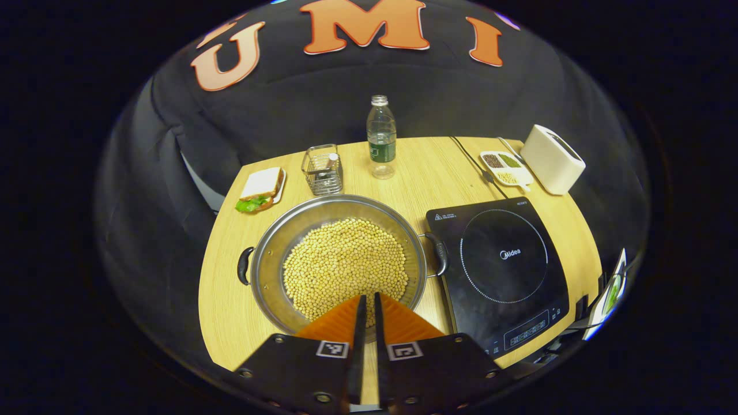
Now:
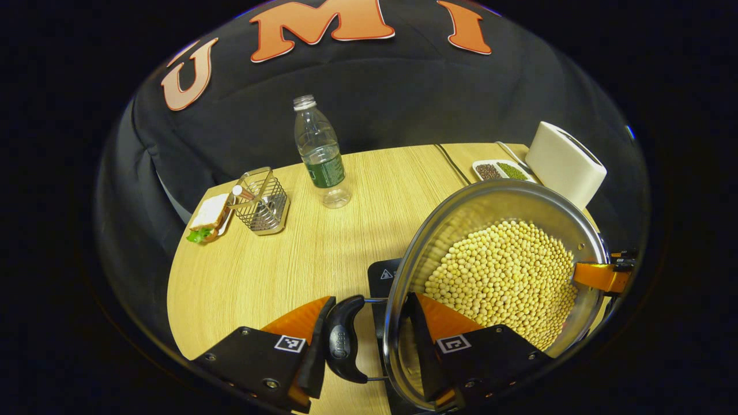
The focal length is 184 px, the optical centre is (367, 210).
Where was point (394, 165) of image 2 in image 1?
[422, 151]
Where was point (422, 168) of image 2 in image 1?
[443, 153]
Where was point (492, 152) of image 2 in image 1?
[495, 145]
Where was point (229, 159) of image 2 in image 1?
[263, 141]
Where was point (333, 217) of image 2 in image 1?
[384, 185]
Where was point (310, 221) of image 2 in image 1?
[363, 188]
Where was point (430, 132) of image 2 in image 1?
[446, 127]
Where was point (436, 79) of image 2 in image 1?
[455, 84]
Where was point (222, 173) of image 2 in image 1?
[254, 154]
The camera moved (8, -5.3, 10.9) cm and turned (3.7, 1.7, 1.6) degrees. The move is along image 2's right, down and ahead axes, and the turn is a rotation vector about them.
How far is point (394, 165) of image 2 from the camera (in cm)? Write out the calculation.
In image 1: (422, 151)
Lens distortion: too large to triangulate
Depth ~ 41.7 cm
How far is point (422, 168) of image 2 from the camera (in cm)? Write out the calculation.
In image 1: (443, 153)
Lens distortion: too large to triangulate
Depth ~ 40.1 cm
